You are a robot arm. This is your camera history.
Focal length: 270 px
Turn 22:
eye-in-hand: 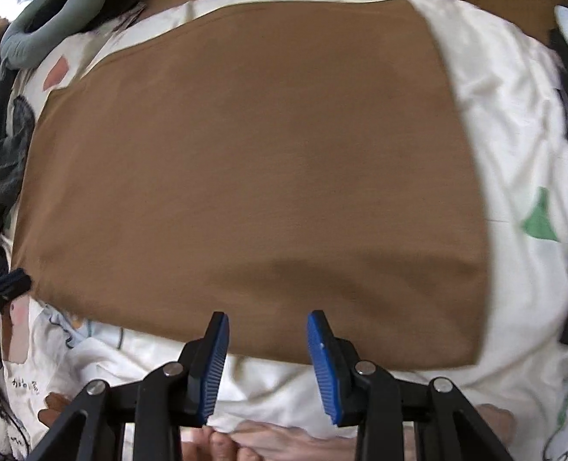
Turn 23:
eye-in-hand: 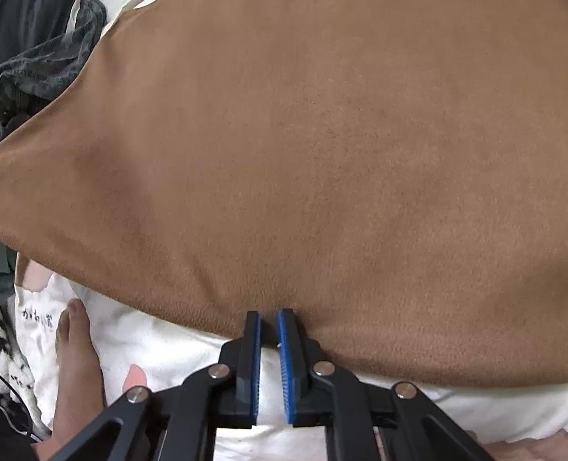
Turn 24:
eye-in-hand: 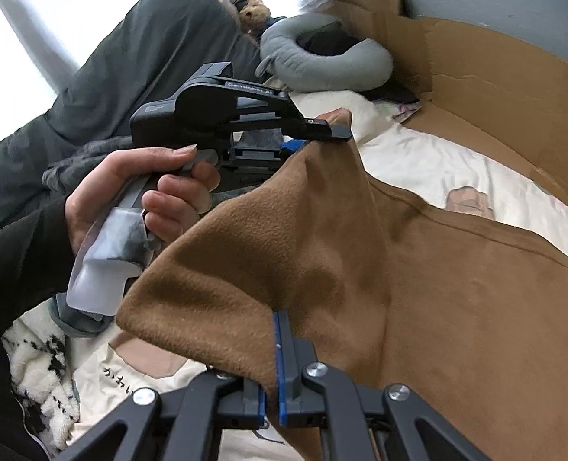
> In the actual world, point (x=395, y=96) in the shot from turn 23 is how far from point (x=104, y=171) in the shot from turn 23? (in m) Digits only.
0.213
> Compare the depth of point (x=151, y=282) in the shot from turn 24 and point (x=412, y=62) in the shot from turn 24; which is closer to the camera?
point (x=151, y=282) in the shot from turn 24
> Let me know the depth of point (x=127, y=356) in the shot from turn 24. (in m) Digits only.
0.348
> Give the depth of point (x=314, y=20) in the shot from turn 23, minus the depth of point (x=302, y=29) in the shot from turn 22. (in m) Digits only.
-0.039
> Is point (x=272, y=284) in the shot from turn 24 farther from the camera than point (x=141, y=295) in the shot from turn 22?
no
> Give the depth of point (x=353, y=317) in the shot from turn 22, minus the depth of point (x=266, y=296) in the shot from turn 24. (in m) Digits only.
0.030
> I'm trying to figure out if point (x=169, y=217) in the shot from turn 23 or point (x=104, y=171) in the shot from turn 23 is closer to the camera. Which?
point (x=169, y=217) in the shot from turn 23
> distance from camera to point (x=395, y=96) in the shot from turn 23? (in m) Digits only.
0.140
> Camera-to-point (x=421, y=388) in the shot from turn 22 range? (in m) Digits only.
0.067
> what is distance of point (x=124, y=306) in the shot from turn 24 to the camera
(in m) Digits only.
0.078
